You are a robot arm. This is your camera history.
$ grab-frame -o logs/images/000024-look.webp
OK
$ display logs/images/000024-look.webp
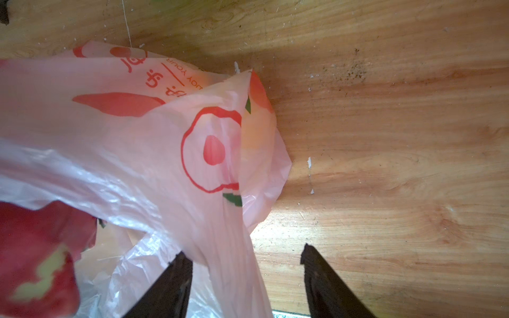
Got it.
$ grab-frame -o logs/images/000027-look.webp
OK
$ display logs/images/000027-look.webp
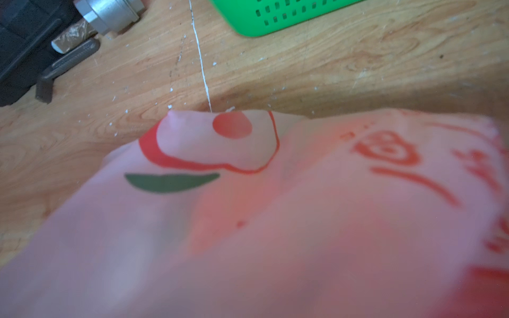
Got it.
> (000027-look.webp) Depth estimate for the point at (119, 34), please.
Roughly 266 millimetres from the viewpoint.
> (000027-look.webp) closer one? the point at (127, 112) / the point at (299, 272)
The point at (299, 272), by the look of it.
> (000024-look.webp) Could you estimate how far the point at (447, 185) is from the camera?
Depth: 184 millimetres.
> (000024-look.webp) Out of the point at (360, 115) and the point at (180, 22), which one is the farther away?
The point at (180, 22).
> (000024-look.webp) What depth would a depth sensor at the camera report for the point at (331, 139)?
It's roughly 211 millimetres from the lens.
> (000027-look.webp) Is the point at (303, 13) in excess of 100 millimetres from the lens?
yep
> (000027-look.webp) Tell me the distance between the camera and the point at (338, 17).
It's roughly 150 millimetres from the lens.
